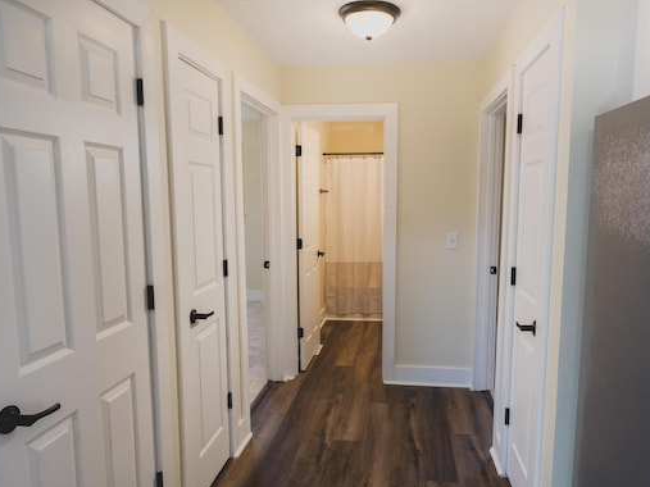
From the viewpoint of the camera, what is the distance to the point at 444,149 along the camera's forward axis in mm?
3113

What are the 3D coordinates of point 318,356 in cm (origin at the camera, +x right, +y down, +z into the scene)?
(-5, 105, 394)

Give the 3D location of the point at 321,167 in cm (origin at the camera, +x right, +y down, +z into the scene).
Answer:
(-3, -83, 467)

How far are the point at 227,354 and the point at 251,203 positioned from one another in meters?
3.79

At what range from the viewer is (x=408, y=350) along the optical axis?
331 cm

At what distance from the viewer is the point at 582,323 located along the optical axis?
138 centimetres

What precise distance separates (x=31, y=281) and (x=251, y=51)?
200cm

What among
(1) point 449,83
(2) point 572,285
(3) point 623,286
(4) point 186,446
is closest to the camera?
(3) point 623,286

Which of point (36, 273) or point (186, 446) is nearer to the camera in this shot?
point (36, 273)

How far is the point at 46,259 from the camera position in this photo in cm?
116

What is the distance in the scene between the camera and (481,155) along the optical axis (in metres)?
2.94

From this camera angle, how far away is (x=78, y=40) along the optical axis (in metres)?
1.27

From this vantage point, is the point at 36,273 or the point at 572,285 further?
the point at 572,285

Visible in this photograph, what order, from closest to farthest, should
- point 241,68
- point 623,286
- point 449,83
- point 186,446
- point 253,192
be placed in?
point 623,286, point 186,446, point 241,68, point 449,83, point 253,192

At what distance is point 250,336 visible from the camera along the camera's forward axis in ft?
14.8

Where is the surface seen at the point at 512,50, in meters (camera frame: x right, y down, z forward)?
(0.98, -1.00, 2.18)

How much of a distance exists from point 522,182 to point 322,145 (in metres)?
2.97

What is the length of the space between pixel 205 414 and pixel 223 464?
42 cm

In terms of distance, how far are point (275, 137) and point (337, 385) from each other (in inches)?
76.8

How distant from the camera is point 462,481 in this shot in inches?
84.7

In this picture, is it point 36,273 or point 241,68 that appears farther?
point 241,68

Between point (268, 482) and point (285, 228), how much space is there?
173 centimetres

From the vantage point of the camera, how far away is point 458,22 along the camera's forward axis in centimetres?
236
